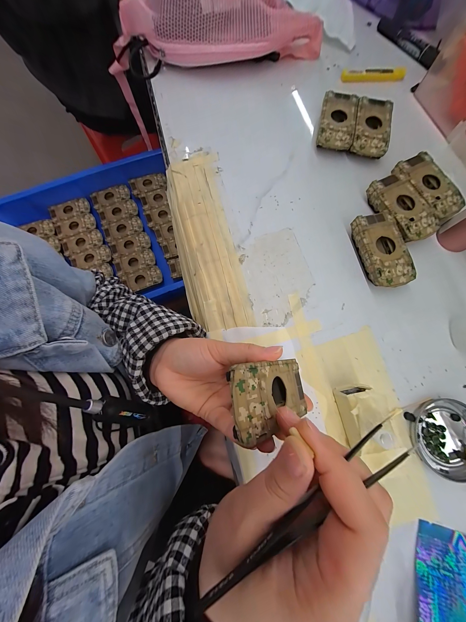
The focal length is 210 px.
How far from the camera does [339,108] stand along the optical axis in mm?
311

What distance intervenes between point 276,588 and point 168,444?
0.209 m

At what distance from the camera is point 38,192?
1.676ft

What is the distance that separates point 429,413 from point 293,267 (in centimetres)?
23.1

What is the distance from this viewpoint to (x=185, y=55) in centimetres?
34.0

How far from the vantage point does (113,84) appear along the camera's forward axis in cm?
50.2

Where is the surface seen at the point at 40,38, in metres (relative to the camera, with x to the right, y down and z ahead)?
(-0.399, -0.563, 0.430)

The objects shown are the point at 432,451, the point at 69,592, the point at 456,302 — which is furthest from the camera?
the point at 456,302

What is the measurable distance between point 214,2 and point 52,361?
0.564 meters

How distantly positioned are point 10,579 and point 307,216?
39.0 cm

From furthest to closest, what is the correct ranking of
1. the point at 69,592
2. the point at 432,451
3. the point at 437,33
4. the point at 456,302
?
the point at 437,33, the point at 456,302, the point at 432,451, the point at 69,592

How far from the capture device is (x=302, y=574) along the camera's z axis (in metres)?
0.091

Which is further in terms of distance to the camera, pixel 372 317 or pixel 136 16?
pixel 136 16

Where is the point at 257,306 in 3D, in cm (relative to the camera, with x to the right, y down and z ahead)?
(3.1, -0.5, 26.8)

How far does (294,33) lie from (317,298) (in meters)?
0.437

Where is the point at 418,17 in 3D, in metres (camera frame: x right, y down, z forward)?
(0.322, -0.508, 0.360)

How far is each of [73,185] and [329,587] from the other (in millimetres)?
759

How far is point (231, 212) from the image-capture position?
0.301 meters

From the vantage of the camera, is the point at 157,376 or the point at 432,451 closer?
the point at 157,376

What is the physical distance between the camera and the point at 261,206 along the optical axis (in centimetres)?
30.2

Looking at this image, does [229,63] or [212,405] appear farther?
[229,63]

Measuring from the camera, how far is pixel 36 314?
153 millimetres

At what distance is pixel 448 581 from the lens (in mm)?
200
